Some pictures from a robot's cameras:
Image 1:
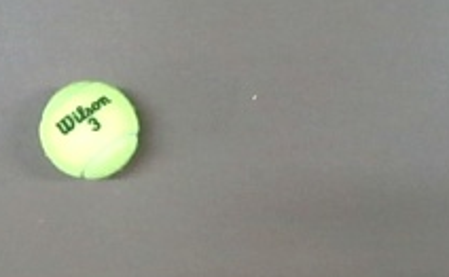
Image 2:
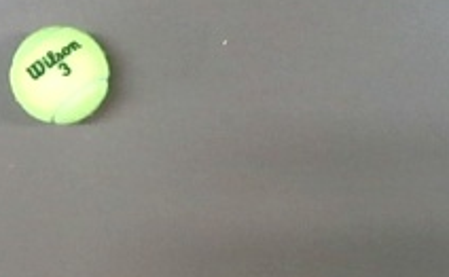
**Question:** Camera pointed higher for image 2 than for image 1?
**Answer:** No

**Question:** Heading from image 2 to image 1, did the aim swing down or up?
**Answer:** Up

